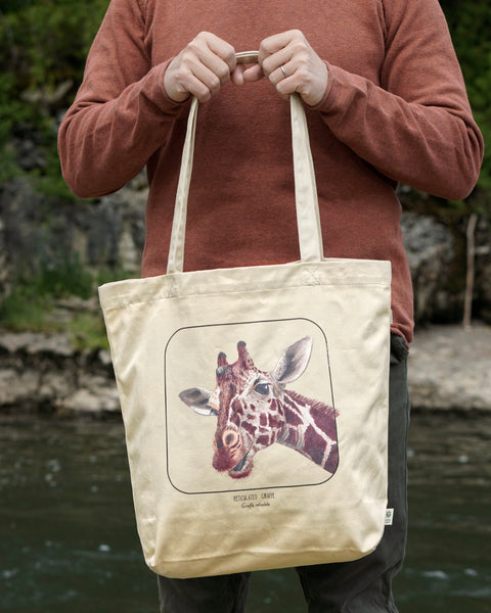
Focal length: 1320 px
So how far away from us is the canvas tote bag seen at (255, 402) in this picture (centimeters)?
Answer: About 170.5 centimeters.
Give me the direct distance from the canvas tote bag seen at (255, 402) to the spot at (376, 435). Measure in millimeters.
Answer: About 171 millimeters.
